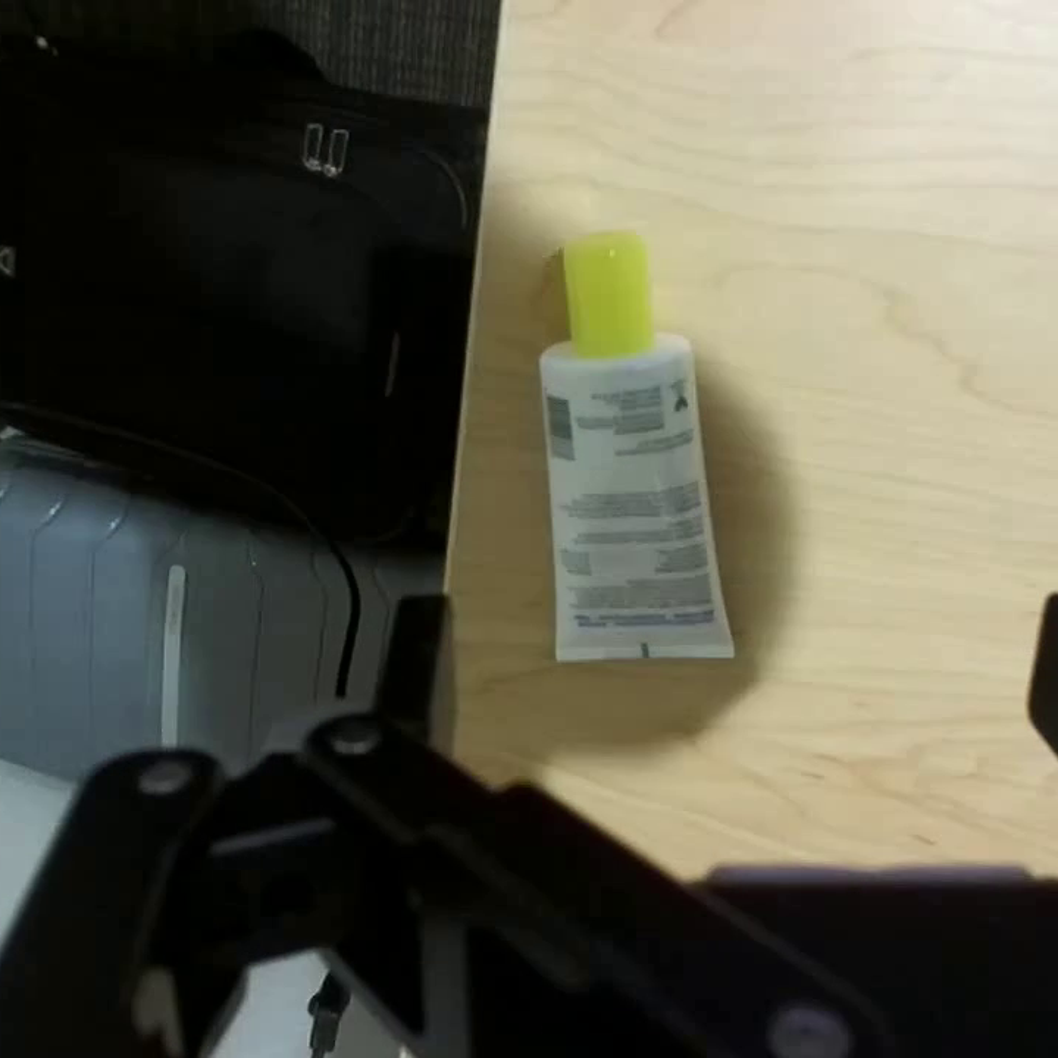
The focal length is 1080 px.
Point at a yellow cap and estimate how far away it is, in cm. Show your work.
Position in the image: (604, 259)
Edges: (603, 232), (614, 358)
Apparent size = √((614 − 603)² + (358 − 232)²) = 126 px
True size ≈ 3.1 cm
Distance = focal length × true size ÷ apparent size = 1080 × 3.1 ÷ 126 = 26.6 cm
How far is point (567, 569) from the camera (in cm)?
30.9
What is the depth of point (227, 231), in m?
0.847
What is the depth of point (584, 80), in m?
0.277
